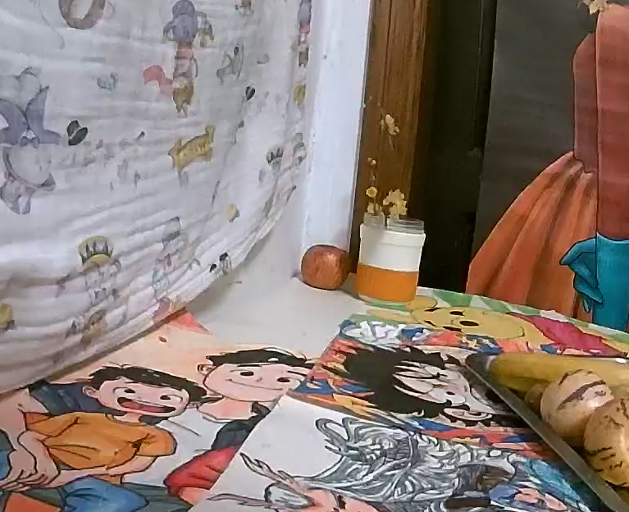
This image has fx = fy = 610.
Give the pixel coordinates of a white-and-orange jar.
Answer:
<389, 262>
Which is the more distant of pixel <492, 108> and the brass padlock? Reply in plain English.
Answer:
This photo doesn't show any brass padlock.
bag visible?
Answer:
No
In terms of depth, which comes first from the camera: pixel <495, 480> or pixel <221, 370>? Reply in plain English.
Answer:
Of pixel <221, 370> and pixel <495, 480>, the one nearer the lens is pixel <495, 480>.
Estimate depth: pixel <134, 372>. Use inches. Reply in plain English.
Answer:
Relative to the camera, pixel <134, 372> sits at a depth of 15.3 in.
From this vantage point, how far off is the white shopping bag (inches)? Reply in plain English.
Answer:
I can't answer that: there isn't a white shopping bag in the photo.
